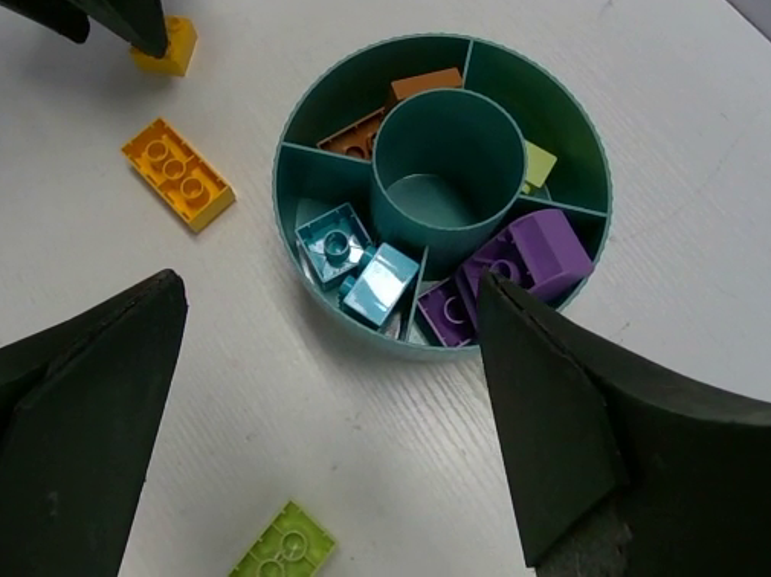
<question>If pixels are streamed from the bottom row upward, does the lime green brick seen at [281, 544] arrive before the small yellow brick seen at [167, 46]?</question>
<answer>yes</answer>
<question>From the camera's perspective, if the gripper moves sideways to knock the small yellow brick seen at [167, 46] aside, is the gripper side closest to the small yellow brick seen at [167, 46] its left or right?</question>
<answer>left</answer>
